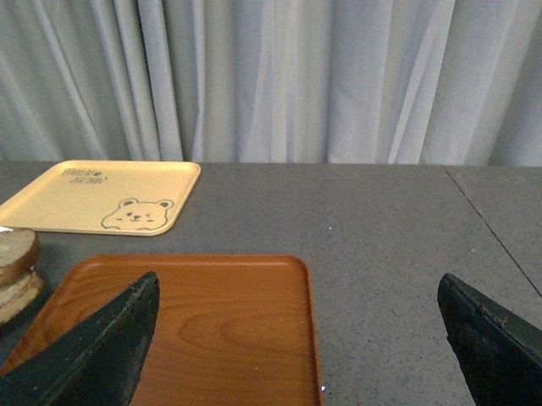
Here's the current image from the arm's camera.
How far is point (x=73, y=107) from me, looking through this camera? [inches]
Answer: 25.9 inches
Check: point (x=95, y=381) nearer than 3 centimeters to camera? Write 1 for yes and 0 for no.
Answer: 0
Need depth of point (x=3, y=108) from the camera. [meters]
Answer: 0.673 meters
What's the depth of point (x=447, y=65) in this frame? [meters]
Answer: 0.561 meters
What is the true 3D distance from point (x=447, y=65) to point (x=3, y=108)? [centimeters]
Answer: 84.4 centimeters
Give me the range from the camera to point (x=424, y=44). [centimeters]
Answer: 52.4 centimeters
